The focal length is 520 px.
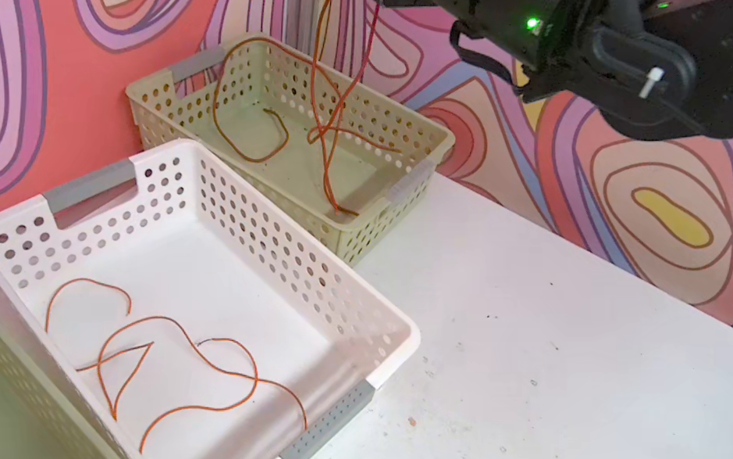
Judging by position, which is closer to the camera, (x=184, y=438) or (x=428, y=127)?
(x=184, y=438)

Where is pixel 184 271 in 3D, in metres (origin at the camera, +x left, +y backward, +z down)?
(0.175, -0.488, 0.039)

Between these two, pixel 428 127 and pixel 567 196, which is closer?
pixel 428 127

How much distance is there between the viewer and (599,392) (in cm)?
48.6

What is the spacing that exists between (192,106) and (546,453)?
51.4 centimetres

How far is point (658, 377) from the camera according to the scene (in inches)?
20.17

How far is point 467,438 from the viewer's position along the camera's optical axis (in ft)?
1.396

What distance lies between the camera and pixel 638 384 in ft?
1.644

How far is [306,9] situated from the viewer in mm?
750

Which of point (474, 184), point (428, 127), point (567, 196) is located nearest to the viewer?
point (428, 127)

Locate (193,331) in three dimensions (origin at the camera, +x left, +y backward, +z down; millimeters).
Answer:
(153, -443, 84)

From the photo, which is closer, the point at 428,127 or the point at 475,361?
the point at 475,361

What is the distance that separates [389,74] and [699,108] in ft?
1.652

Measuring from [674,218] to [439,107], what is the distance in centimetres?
30.2

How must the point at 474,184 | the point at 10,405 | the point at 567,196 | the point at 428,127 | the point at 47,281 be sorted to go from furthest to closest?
the point at 474,184, the point at 567,196, the point at 428,127, the point at 47,281, the point at 10,405

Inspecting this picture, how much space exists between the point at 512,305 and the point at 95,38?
1.574ft

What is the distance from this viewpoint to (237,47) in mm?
653

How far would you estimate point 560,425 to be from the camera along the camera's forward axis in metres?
0.452

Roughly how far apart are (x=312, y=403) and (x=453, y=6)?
0.285 m

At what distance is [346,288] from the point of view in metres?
0.425

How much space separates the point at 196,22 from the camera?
61.8 centimetres

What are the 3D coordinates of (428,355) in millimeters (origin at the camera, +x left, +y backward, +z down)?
(-56, -478, 110)

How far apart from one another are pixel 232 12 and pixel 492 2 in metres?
0.426
